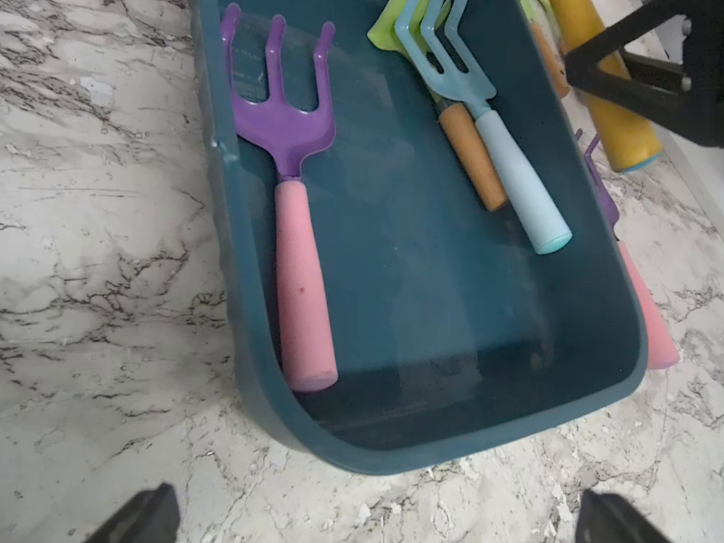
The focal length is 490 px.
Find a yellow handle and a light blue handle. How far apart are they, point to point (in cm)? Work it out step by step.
Yellow handle: pixel (626, 125), depth: about 22.1 cm
Light blue handle: pixel (544, 224), depth: about 31.9 cm
Difference in the image plane: about 4.0 cm
Depth difference = 31.9 - 22.1 = 9.8 cm
Straight-line distance = sqrt(difference in the image plane^2 + depth difference^2) = sqrt(4.0^2 + 9.8^2) = 10.6 cm
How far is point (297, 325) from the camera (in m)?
0.227
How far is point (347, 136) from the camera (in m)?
0.315
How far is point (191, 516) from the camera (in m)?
0.196
